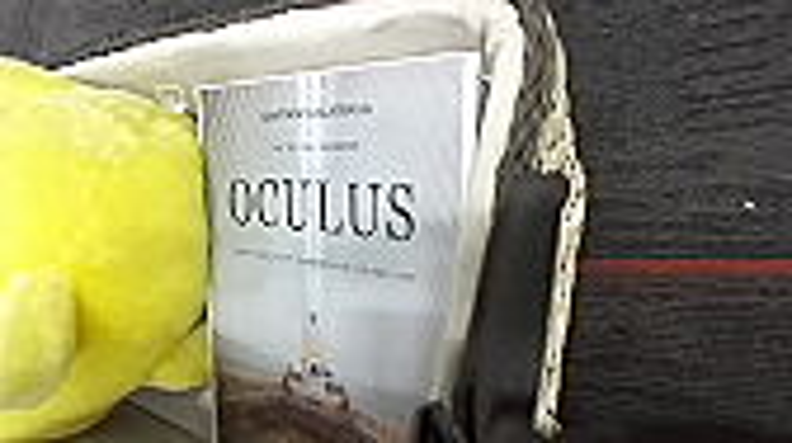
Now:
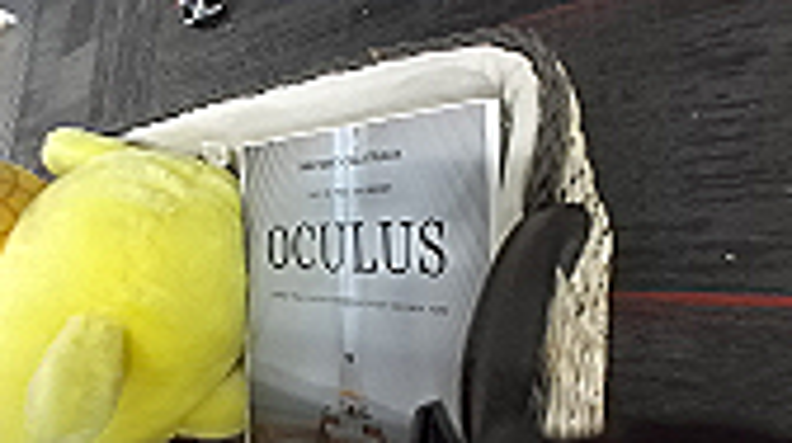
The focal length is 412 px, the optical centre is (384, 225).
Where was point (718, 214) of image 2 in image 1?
[730, 146]
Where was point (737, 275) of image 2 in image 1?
[761, 232]
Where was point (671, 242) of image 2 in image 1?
[662, 188]
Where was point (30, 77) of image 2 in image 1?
out of view
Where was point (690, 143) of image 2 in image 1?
[688, 55]
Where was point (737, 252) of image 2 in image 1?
[761, 198]
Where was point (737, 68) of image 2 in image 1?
out of view
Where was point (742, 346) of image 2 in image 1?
[772, 339]
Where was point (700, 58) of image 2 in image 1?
out of view
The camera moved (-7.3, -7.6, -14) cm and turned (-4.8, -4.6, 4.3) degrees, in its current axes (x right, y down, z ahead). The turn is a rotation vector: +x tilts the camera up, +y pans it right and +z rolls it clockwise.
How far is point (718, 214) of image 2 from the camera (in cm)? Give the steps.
In image 1: (730, 146)
Lens distortion: small
With the camera's turn undone = (730, 146) rotated by (4.8, 4.6, -4.3) degrees = (791, 72)
Shift in y = 72 - 214 = -142 px
Pixels from centre = 72 - 225 = -153 px
Depth = (focal length * move down - pixels from centre * move ahead) / shift = (412 * (-7.6) - (-153) * (-14)) / (-142) = (-3131.2 - 2142) / (-142) = -5273.2 / (-142) = 37.1 cm
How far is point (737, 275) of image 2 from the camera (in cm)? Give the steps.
In image 1: (761, 232)
Lens distortion: small
With the camera's turn undone = (761, 232) rotated by (4.8, 4.6, -4.3) degrees = (827, 164)
Shift in y = 164 - 275 = -111 px
Pixels from centre = 164 - 225 = -61 px
Depth = (focal length * move down - pixels from centre * move ahead) / shift = (412 * (-7.6) - (-61) * (-14)) / (-111) = (-3131.2 - 854) / (-111) = -3985.2 / (-111) = 35.9 cm
